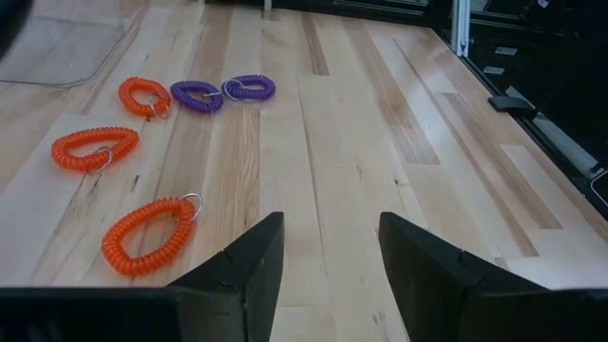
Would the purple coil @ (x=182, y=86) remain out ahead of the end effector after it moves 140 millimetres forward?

yes

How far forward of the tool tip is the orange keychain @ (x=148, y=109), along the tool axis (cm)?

around 19.8 centimetres

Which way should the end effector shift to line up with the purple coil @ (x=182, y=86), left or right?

left

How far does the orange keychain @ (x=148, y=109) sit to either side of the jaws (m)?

left 0.161 metres

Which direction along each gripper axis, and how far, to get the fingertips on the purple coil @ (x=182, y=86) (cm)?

left 14.1 centimetres, then up 3.1 centimetres, then forward 23.6 centimetres

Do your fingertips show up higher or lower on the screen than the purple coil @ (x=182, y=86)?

lower

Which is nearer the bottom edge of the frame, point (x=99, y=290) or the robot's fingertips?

point (x=99, y=290)

